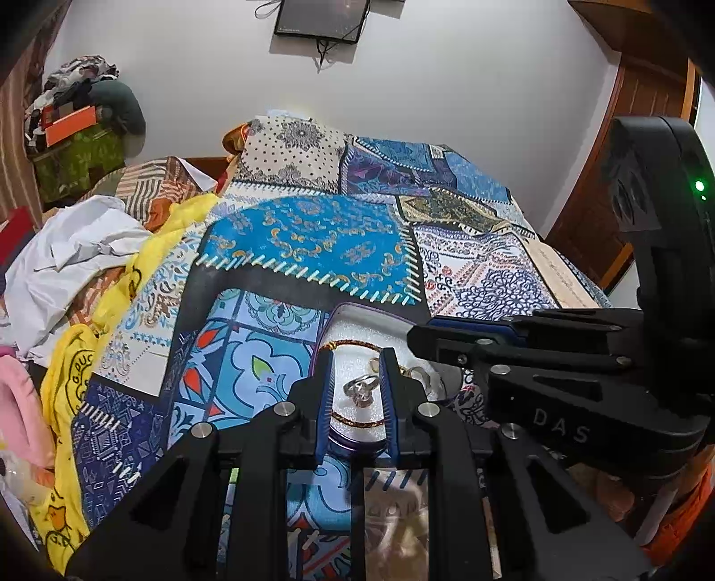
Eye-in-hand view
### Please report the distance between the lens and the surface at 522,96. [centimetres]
116.2 cm

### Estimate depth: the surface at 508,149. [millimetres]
1443 mm

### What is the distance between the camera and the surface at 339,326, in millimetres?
187 mm

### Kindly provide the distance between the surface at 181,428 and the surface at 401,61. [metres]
1.564 m

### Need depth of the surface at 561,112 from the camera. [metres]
1.211 m

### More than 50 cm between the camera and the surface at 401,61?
yes

